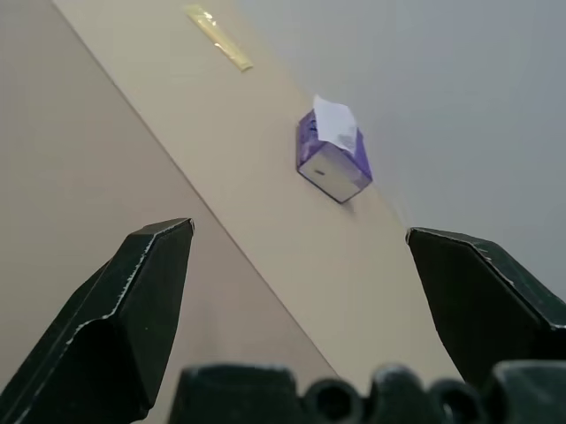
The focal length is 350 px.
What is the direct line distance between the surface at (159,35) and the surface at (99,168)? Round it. 24 cm.
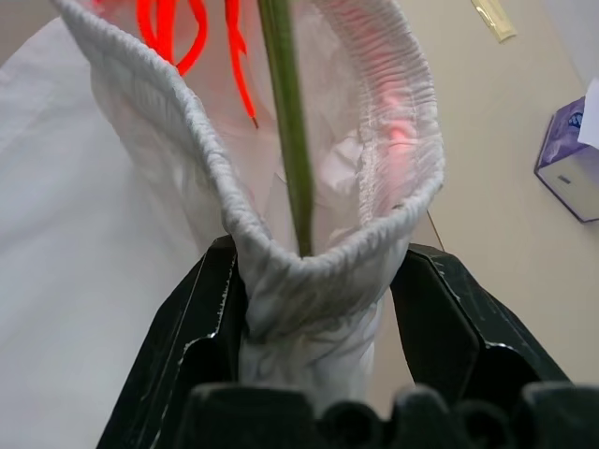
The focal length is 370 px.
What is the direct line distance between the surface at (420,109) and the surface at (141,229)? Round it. 17 cm.
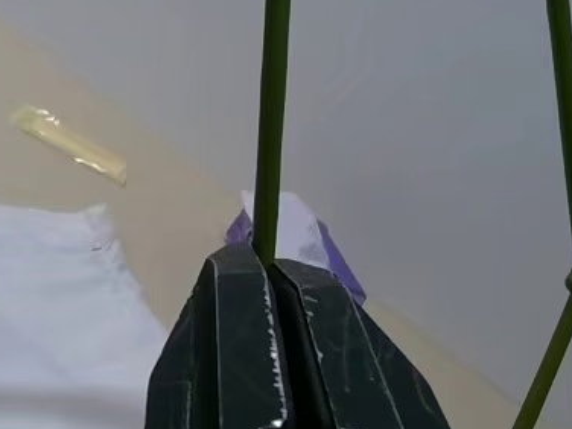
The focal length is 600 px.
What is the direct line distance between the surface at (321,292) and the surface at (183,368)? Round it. 2 cm.
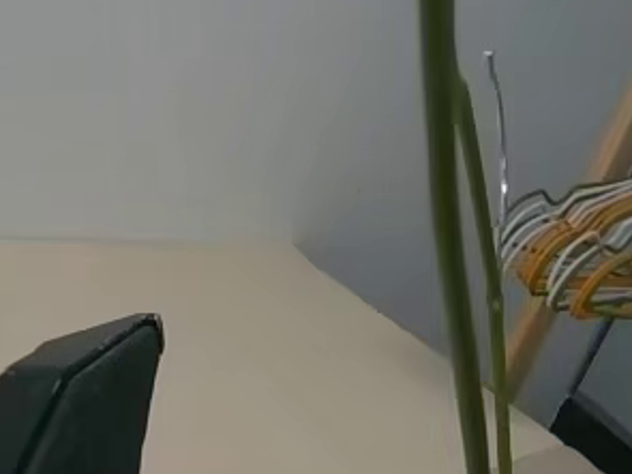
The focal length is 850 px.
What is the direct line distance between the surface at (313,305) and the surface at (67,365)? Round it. 76 cm.
